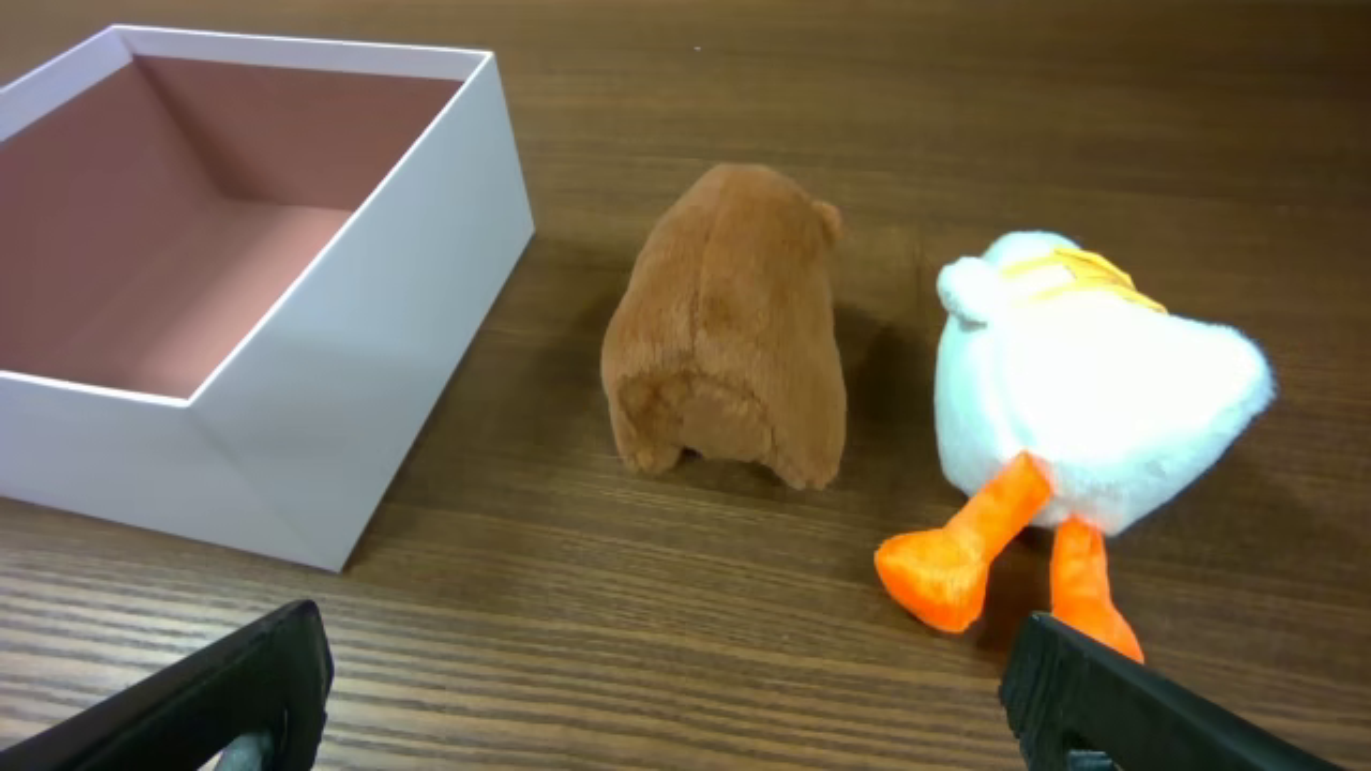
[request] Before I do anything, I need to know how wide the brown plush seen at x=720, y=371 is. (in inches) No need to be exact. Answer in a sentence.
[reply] To grasp the brown plush seen at x=720, y=371, the gripper must open about 3 in.
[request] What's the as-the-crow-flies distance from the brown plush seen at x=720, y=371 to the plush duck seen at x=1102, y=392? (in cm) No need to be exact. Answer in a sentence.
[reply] The brown plush seen at x=720, y=371 and the plush duck seen at x=1102, y=392 are 11 cm apart.
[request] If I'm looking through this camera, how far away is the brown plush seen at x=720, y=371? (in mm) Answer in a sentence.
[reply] In camera coordinates, the brown plush seen at x=720, y=371 has a depth of 205 mm.
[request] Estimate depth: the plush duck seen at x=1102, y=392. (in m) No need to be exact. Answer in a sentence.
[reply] In this image, the depth of the plush duck seen at x=1102, y=392 is roughly 0.19 m.
